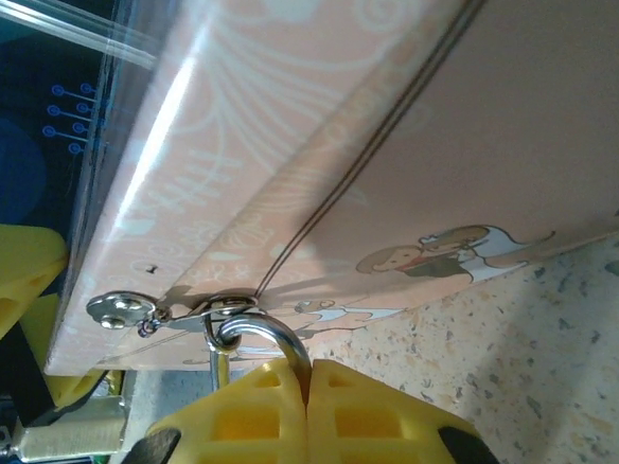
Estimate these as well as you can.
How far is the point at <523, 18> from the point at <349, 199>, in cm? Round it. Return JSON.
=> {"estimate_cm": 3}
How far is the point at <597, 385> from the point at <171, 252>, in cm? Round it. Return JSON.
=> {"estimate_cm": 8}
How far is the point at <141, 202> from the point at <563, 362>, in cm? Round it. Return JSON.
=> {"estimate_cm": 8}
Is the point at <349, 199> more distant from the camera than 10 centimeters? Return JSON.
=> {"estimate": false}
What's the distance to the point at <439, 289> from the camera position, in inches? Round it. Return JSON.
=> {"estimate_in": 4}
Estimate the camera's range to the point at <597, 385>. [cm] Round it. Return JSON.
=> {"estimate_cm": 8}
